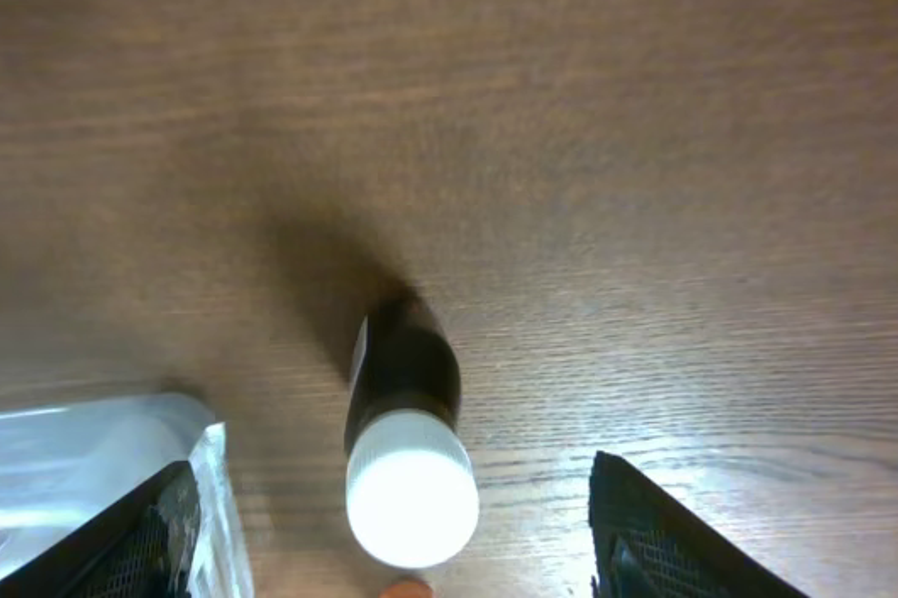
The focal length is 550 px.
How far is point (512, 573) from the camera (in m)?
0.254
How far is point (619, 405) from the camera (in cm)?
23.7
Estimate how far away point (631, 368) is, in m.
0.233
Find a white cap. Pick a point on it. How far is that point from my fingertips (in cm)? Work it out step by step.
Where the fingertips would meet: pixel (371, 493), depth ≈ 9.5 cm
White cap: pixel (414, 497), depth ≈ 12.0 cm
Ahead = object depth − fingertip depth = 12.0 − 9.5 = 2.5 cm
Right of the fingertips ≈ 0.9 cm
Down from the fingertips ≈ 1.0 cm
Straight-line distance = √(ahead² + right² + down²) = √(2.5² + 0.9² + 1.0²) = 2.8 cm
